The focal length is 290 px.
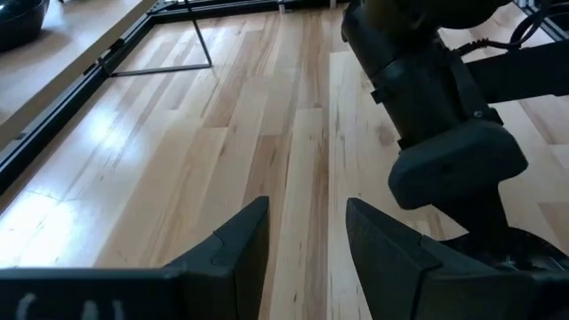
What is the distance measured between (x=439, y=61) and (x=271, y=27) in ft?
1.52

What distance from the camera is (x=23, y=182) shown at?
14.47 inches

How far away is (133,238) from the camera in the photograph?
28.9 centimetres

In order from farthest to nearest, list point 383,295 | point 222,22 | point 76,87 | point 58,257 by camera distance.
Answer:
point 222,22
point 76,87
point 58,257
point 383,295

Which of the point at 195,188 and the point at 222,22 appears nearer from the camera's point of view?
the point at 195,188

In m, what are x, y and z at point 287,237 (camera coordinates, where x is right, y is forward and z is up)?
(0.001, 0.266, -0.069)

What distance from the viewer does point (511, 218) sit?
0.25 metres

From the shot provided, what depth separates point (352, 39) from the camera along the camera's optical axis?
0.700 ft

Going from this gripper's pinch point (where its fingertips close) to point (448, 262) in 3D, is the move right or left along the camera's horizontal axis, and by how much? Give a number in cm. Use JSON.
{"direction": "right", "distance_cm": 2.5}

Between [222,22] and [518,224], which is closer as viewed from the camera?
[518,224]

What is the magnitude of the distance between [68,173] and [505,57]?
467 mm

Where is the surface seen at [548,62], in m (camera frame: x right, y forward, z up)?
(0.158, 0.173, 0.061)

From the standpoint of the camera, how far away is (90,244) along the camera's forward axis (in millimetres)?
290

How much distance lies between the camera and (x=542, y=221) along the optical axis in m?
0.24

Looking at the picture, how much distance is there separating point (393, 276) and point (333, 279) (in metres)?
0.18

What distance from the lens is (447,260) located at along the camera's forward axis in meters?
0.06

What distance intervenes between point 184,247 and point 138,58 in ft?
1.50

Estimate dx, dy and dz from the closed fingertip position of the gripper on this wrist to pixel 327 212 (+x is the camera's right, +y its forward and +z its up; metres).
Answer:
(0.030, 0.168, -0.028)

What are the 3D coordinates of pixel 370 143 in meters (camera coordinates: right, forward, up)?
(0.096, 0.328, 0.022)

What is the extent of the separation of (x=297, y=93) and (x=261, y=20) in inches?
11.49

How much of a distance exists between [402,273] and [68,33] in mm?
368

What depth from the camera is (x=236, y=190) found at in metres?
0.31

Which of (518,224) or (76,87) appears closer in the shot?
(518,224)

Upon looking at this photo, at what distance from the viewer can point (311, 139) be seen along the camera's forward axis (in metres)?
0.35

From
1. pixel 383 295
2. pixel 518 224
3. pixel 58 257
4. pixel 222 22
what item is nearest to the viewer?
pixel 383 295

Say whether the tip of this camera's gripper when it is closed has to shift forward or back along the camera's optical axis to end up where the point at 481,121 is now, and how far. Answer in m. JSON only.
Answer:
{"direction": "forward", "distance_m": 0.032}

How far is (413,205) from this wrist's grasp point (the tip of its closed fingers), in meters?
0.08
